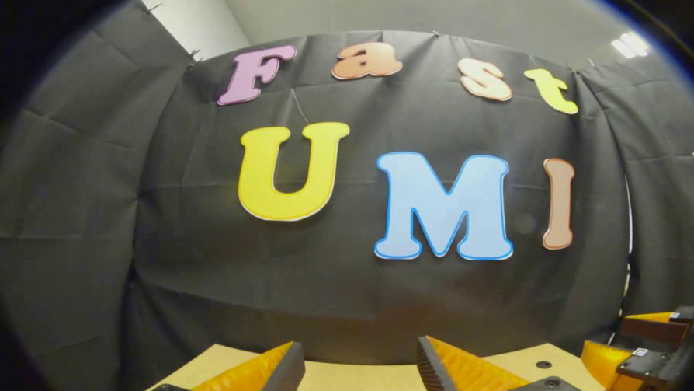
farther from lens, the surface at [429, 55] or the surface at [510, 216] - The surface at [429, 55]
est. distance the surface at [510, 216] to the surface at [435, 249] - 26.9cm
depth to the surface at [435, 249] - 62.0cm
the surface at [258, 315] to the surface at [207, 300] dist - 19.1cm
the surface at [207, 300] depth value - 63.3cm
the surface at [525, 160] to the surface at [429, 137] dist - 34.3cm
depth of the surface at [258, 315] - 61.2cm
